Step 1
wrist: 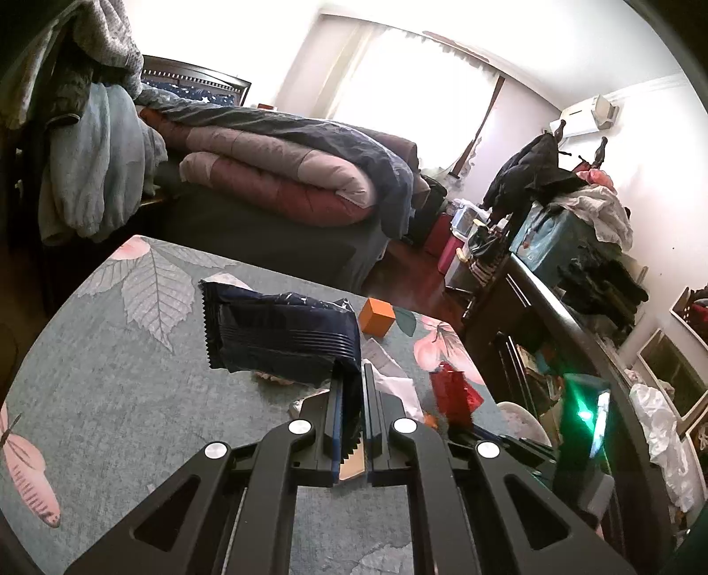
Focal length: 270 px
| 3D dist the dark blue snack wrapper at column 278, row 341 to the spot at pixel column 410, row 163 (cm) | 77.1 |
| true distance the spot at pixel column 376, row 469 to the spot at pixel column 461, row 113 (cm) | 332.0 |
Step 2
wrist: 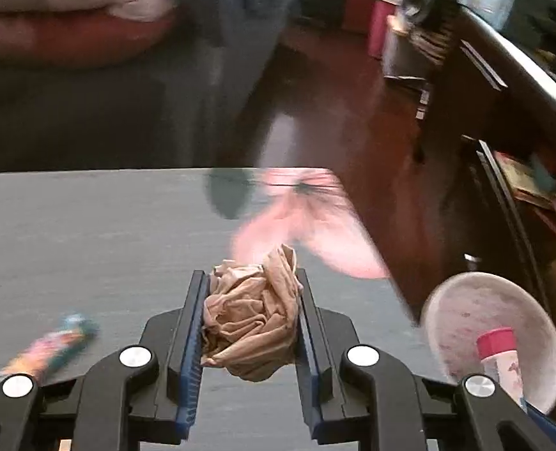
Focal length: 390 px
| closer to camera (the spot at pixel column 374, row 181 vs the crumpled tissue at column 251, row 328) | crumpled tissue at column 251, row 328 |
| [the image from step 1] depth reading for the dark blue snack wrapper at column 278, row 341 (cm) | 10.4 |
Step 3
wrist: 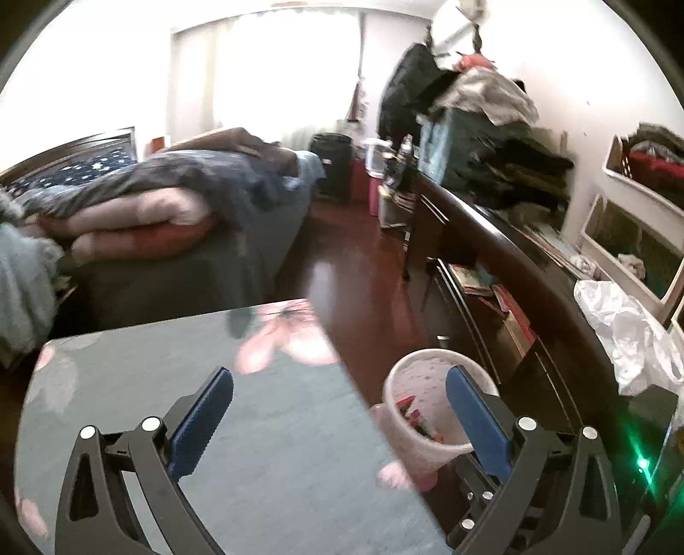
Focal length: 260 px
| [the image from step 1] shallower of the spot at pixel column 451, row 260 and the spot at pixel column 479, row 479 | spot at pixel column 479, row 479 |
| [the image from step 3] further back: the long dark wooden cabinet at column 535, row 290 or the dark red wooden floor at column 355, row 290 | dark red wooden floor |
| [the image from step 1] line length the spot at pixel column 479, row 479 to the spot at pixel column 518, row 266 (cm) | 138.0 |
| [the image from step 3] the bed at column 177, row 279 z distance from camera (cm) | 55.1 |
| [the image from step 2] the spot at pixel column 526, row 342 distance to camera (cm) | 45.6 |
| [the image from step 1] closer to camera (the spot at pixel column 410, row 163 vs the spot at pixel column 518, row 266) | spot at pixel column 410, row 163 |
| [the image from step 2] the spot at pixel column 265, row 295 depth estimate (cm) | 11.0 |
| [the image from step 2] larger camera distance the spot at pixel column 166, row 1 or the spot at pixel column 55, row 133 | spot at pixel column 55, row 133 |
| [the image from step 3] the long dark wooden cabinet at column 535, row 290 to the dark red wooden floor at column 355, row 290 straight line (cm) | 108.0 |
